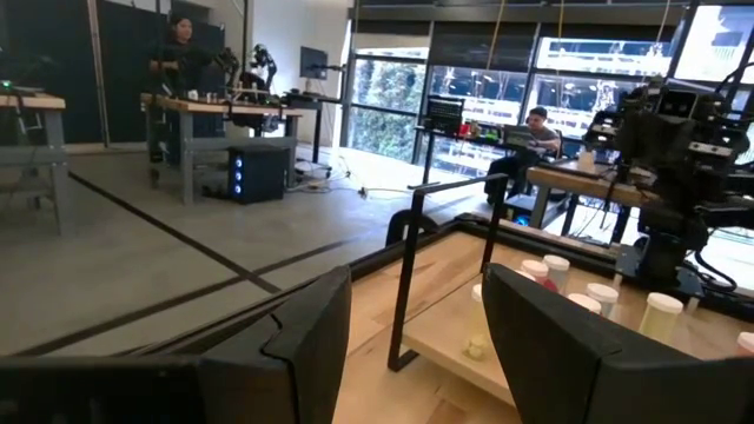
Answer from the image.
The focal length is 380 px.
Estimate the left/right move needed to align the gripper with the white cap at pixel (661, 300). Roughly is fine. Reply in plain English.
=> Centering the tool tip on the white cap at pixel (661, 300) calls for a sideways translation of 0.25 metres to the right.
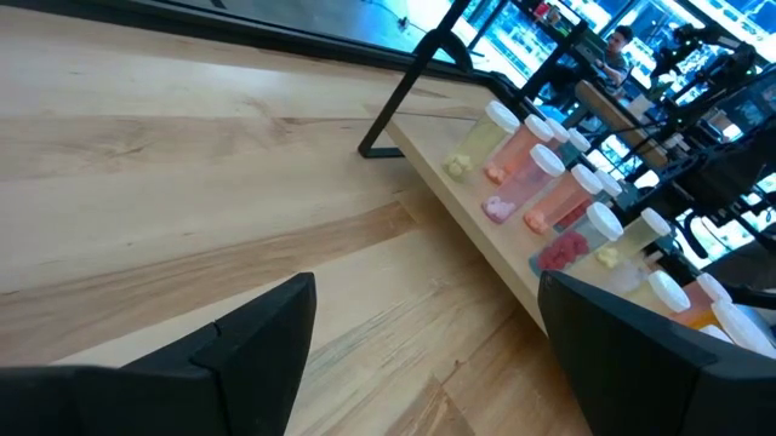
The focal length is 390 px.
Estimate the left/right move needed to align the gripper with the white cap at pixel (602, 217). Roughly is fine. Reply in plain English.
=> Centering the tool tip on the white cap at pixel (602, 217) calls for a sideways translation of 0.13 metres to the right.
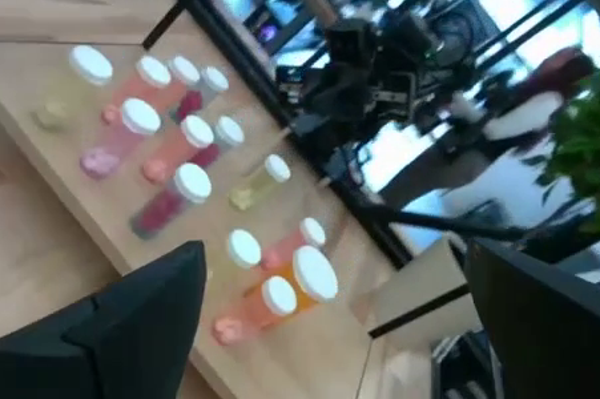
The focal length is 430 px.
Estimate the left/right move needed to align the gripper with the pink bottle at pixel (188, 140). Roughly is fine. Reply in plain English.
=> Centering the tool tip on the pink bottle at pixel (188, 140) calls for a sideways translation of 0.09 metres to the left.
